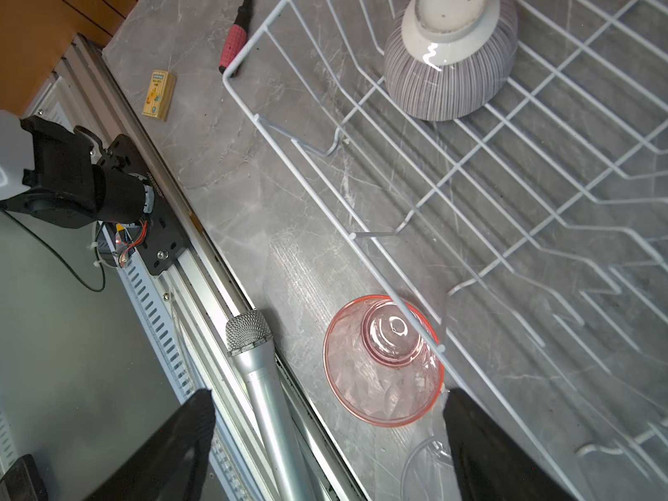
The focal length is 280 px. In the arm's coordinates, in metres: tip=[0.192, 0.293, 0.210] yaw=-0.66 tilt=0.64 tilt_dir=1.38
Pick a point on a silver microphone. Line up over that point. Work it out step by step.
Silver microphone: pixel (249, 338)
Going straight down, the gripper lands at: (393, 314)
Offset right in the image ~ -0.141 m
Offset up in the image ~ -0.024 m
Image right, in the arm's axes = (cos(yaw), sin(yaw)) = (cos(-0.66), sin(-0.66)) = (0.790, -0.613)
Image up, in the arm's axes = (-sin(yaw), cos(yaw)) = (0.613, 0.790)
Move = offset right * image right + offset up * image up = -0.141 * (0.790, -0.613) + (-0.024) * (0.613, 0.790) = (-0.126, 0.067) m
Target = tip + move = (0.192, 0.293) + (-0.126, 0.067) = (0.066, 0.360) m
Distance to move = sqrt((-0.126)**2 + 0.067**2) = 0.143 m
Lined up before the move (within 0.02 m)? 0.143 >= 0.02, so no
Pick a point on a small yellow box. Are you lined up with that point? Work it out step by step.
Small yellow box: pixel (163, 80)
Going straight down, the gripper lands at: (393, 314)
Offset right in the image ~ -0.299 m
Offset up in the image ~ 0.281 m
Image right, in the arm's axes = (cos(yaw), sin(yaw)) = (cos(-0.66), sin(-0.66)) = (0.790, -0.613)
Image up, in the arm's axes = (-sin(yaw), cos(yaw)) = (0.613, 0.790)
Move = offset right * image right + offset up * image up = -0.299 * (0.790, -0.613) + 0.281 * (0.613, 0.790) = (-0.064, 0.405) m
Target = tip + move = (0.192, 0.293) + (-0.064, 0.405) = (0.128, 0.698) m
Distance to move = sqrt((-0.064)**2 + 0.405**2) = 0.410 m
Lined up (within 0.02 m)? 0.410 >= 0.02, so no
